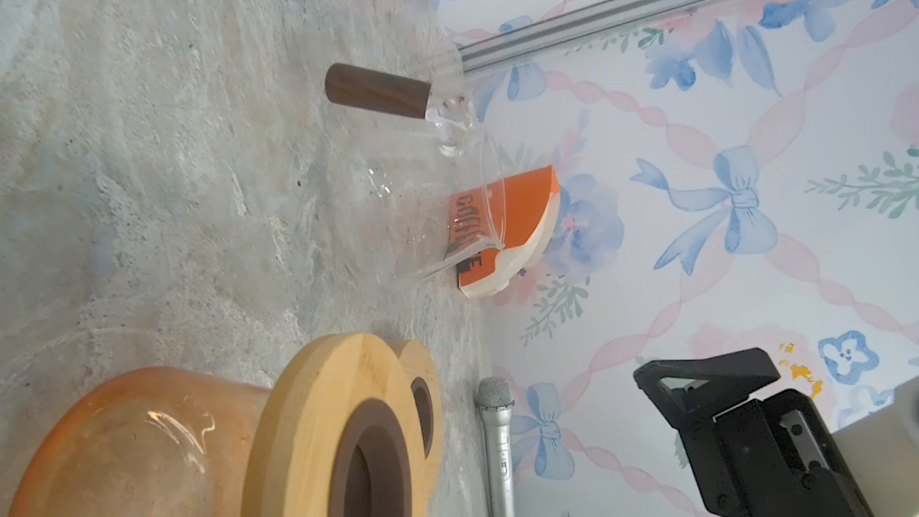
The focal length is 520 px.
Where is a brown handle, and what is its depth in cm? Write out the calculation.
Pixel: (358, 87)
Edges: (325, 80), (427, 102)
Span in pixels = √((427 - 325)² + (102 - 80)²) = 104 px
Physical span ≈ 6.2 cm
Distance = focal length · physical span / span in pixels = 520 · 6.2 / 104 = 31.0 cm
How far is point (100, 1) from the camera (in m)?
0.203
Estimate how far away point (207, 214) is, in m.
0.248
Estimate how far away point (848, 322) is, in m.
0.672
